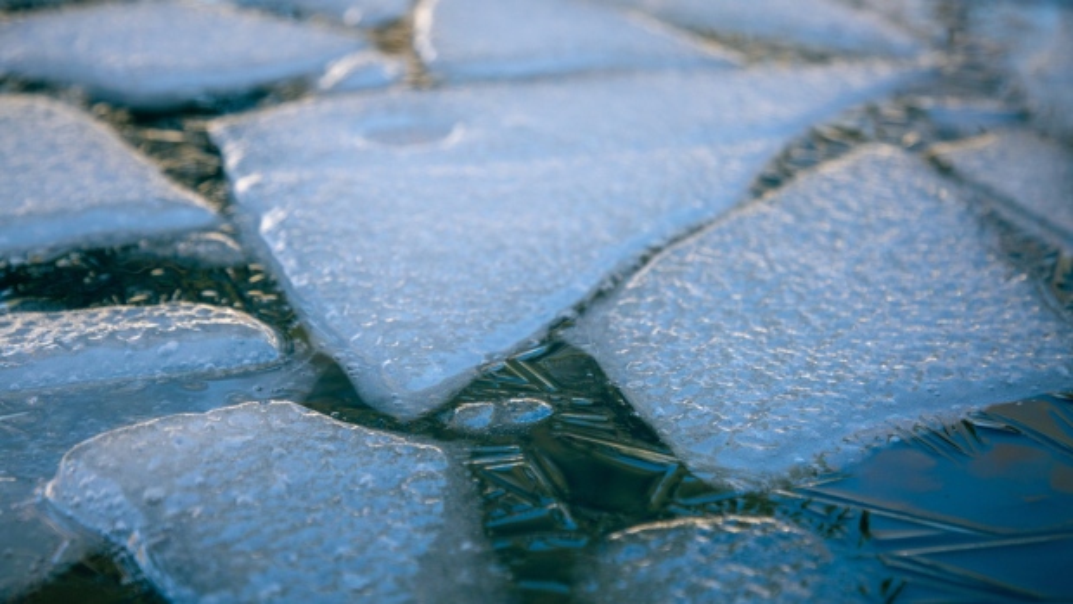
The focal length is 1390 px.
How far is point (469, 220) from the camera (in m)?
0.906
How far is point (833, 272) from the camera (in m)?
0.873
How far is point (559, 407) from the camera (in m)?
0.770
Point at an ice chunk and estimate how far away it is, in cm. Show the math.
Location: (499, 201)
Edge pixels: (276, 263), (914, 71)
Size in the image = √((914 - 276)² + (263 - 71)²) = 666 px
Physical size ≈ 45.0 cm
Distance from the camera = focal length × physical size / size in the image = 1390 × 45.0 / 666 = 93.9 cm
